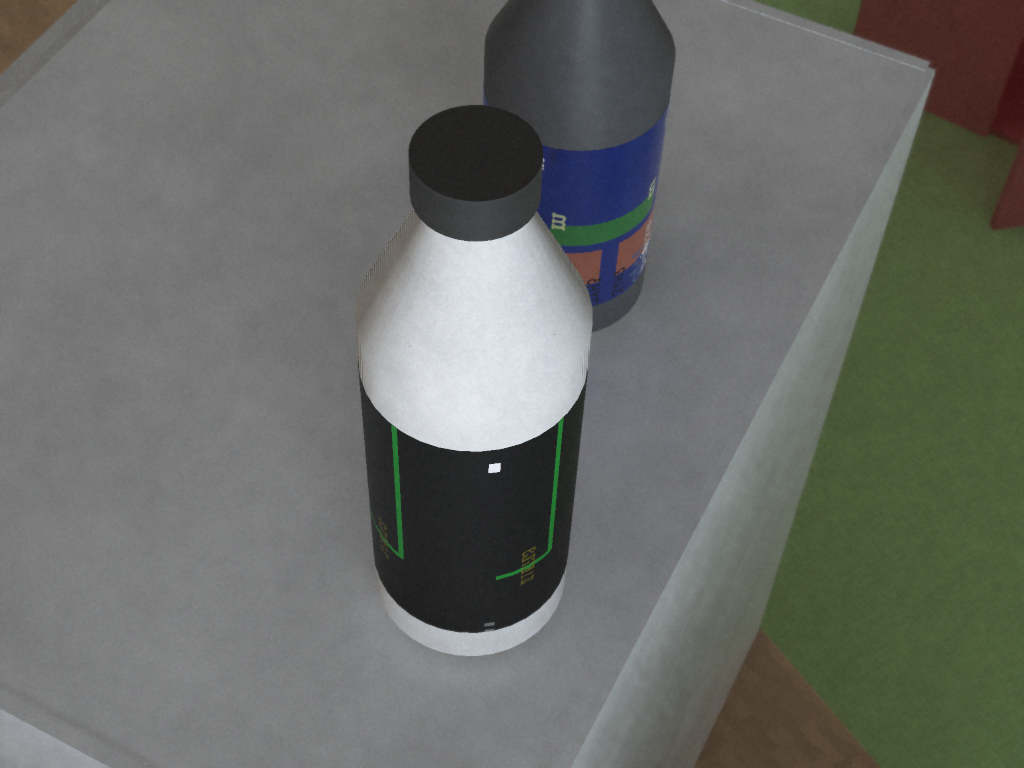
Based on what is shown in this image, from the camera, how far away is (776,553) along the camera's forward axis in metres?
0.906

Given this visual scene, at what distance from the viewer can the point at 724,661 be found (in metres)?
0.865

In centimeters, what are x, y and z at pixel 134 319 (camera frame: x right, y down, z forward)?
(-13.2, -2.3, 56.1)

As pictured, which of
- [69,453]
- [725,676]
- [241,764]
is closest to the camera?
[241,764]

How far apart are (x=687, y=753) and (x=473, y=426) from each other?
53.8 centimetres

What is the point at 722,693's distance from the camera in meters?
0.953

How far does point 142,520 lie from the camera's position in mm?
512

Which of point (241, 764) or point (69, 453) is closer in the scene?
point (241, 764)

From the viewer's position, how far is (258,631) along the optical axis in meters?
0.490

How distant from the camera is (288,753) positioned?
0.467m

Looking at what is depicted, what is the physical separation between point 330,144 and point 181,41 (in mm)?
85

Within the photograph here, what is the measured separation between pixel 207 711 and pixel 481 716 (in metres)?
0.081

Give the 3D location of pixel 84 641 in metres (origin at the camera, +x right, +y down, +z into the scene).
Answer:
(-0.130, 0.078, 0.486)

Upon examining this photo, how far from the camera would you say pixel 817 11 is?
2762 millimetres

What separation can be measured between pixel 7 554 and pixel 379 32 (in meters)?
0.268

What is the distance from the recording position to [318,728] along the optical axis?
18.56 inches

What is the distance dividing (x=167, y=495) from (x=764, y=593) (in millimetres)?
508

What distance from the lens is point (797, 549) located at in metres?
2.117

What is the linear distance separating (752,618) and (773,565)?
3.6 centimetres

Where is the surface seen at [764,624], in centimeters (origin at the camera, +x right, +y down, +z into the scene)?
(32.2, 30.7, 204.9)

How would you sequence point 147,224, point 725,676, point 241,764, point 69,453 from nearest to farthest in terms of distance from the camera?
1. point 241,764
2. point 69,453
3. point 147,224
4. point 725,676

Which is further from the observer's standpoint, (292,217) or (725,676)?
(725,676)

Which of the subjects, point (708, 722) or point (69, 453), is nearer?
point (69, 453)
